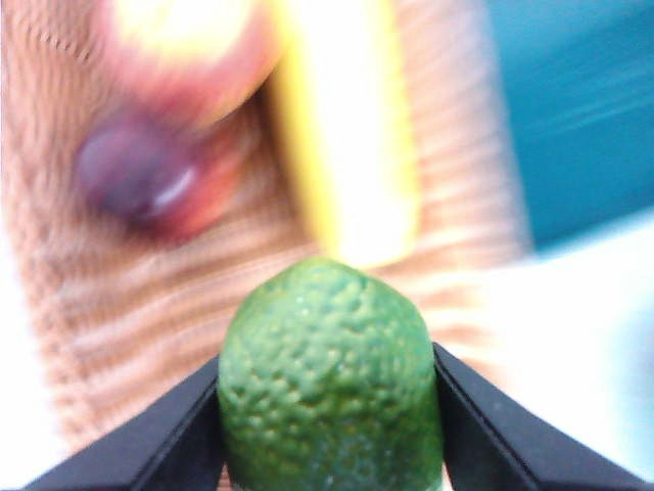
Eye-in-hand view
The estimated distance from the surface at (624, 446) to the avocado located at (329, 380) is 11.6 inches.
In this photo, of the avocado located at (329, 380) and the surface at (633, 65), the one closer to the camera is the avocado located at (329, 380).
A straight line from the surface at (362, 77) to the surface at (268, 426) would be 7.5 inches long.
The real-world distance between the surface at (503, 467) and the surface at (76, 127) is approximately 9.8 inches.
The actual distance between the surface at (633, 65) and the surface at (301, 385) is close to 13.2 inches.
